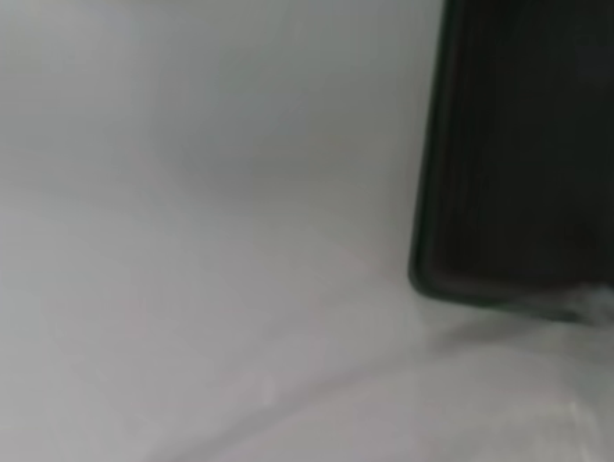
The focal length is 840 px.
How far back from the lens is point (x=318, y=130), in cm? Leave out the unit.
25.8
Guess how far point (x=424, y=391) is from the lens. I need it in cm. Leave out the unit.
24.2
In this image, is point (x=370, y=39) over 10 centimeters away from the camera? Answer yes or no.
Yes.
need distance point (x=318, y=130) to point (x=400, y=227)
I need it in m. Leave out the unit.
0.039
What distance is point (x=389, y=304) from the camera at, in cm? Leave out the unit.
24.5
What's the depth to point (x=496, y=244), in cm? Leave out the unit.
23.5
